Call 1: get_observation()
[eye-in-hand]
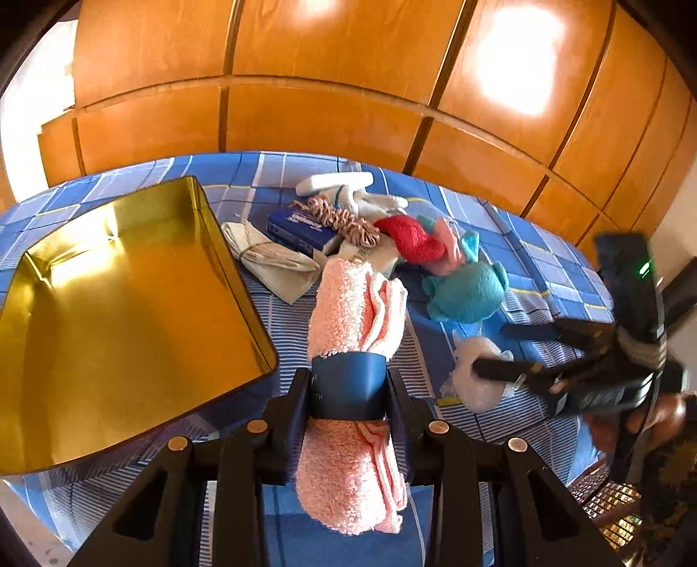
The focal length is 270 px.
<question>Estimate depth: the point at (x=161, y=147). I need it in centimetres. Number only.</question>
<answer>36.7</answer>
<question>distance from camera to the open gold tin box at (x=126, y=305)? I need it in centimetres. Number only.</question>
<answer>18.9</answer>
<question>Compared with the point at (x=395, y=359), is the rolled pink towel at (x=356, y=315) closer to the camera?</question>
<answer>yep</answer>
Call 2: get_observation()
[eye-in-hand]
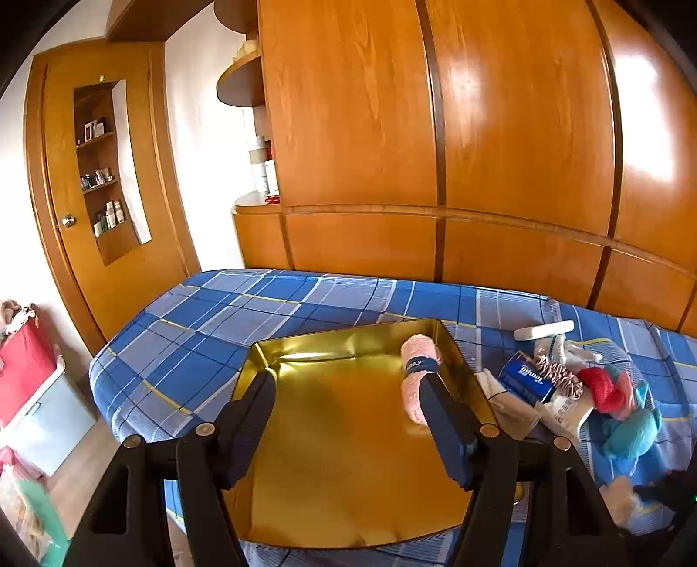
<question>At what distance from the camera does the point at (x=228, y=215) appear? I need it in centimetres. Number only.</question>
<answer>138.9</answer>
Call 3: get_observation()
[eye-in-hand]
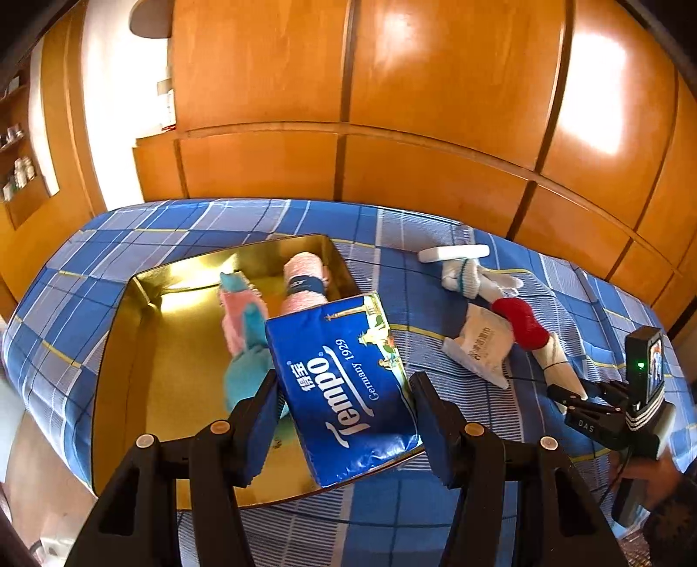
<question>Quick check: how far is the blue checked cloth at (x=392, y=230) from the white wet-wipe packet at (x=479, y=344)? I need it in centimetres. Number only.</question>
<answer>24.9</answer>
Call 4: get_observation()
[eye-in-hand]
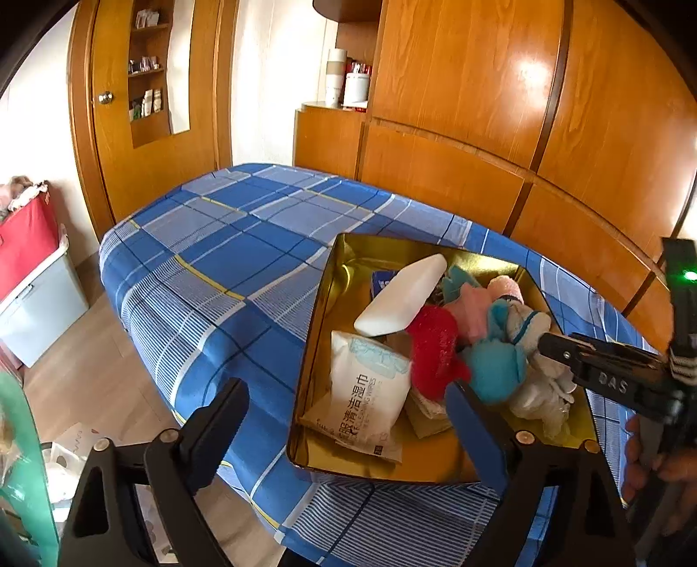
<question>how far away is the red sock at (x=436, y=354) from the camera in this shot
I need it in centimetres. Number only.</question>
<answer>19.4</answer>
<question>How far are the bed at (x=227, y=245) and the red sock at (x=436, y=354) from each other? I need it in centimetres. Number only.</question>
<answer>32.6</answer>
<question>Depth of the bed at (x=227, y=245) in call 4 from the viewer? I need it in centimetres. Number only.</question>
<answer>36.5</answer>
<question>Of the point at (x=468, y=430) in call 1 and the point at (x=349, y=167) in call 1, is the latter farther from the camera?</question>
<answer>yep</answer>
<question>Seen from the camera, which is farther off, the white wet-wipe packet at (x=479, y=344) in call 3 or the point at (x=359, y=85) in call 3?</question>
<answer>point at (x=359, y=85) in call 3</answer>
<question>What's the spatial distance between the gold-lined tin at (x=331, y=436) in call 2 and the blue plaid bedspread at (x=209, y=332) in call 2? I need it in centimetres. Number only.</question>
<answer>34.2</answer>
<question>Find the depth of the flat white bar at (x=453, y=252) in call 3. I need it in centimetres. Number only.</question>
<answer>33.5</answer>
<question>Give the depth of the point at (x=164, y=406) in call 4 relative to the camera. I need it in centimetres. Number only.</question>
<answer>65.0</answer>
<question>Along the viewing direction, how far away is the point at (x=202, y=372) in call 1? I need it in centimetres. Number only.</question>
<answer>17.6</answer>
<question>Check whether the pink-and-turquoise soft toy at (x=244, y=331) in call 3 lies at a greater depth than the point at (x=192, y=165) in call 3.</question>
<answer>nope</answer>
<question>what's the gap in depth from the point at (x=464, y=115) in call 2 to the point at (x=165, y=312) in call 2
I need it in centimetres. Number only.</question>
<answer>21.7</answer>
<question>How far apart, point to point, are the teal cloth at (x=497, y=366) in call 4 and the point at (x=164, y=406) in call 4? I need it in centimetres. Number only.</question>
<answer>86.9</answer>
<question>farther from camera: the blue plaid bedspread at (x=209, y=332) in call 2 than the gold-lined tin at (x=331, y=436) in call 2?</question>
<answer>yep</answer>
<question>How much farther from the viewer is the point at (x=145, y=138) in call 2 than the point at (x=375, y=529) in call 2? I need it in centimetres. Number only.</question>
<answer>89.8</answer>
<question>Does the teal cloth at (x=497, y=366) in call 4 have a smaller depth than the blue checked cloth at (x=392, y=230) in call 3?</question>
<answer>yep</answer>
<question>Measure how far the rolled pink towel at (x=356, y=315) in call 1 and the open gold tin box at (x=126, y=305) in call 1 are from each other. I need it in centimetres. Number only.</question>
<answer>22.3</answer>
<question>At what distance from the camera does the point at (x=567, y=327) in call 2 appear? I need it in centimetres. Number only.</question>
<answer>31.1</answer>
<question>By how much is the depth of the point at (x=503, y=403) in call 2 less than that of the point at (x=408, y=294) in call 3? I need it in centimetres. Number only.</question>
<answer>8.3</answer>
